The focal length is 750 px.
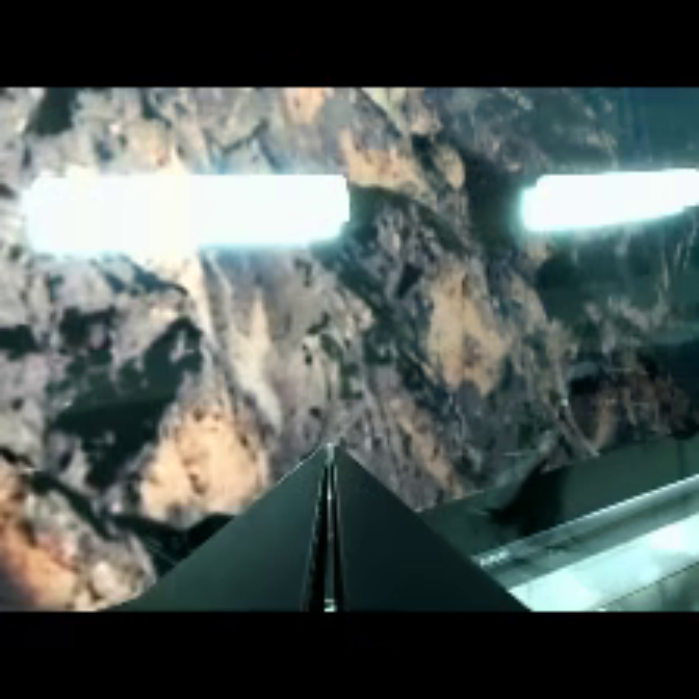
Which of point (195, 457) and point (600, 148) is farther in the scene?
point (600, 148)

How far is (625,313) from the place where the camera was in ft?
2.124

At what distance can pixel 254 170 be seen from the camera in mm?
482

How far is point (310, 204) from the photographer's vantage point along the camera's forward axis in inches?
19.78

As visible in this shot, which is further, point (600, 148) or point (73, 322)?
point (600, 148)

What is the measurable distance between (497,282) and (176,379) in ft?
0.872

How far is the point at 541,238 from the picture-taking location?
0.603 metres

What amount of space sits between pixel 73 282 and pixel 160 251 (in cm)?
5.5

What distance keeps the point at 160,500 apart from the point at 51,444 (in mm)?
73

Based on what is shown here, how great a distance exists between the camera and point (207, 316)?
467 millimetres

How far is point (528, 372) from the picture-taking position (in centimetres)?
59.5

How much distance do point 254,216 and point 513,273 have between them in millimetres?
222

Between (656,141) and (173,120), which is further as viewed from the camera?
(656,141)

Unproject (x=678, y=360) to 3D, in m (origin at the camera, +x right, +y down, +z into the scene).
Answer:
(0.318, 0.000, 0.678)

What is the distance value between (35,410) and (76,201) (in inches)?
4.75

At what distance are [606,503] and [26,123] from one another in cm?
52.1

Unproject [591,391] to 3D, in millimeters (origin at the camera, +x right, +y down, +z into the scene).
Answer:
(221, 26, 626)

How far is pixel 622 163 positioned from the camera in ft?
2.125

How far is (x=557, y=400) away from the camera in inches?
23.95

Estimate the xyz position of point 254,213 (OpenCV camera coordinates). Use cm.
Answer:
(-4.7, -9.5, 48.2)

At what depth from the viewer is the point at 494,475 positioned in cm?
57.6
